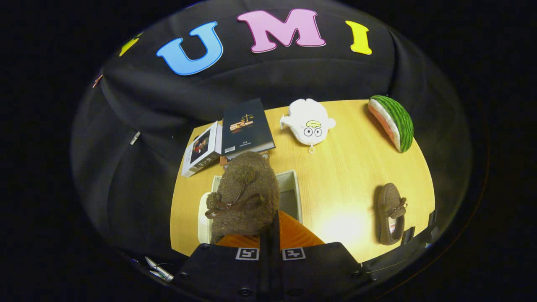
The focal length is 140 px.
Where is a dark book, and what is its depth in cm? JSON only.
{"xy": [246, 126], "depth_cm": 44.9}
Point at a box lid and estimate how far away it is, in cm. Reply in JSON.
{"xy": [203, 218], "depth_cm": 40.2}
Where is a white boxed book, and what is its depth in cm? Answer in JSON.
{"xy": [202, 149], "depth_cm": 47.3}
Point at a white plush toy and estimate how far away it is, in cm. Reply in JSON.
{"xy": [308, 123], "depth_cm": 42.7}
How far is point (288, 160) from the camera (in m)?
0.48
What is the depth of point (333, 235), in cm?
30.7
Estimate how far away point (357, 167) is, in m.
0.41
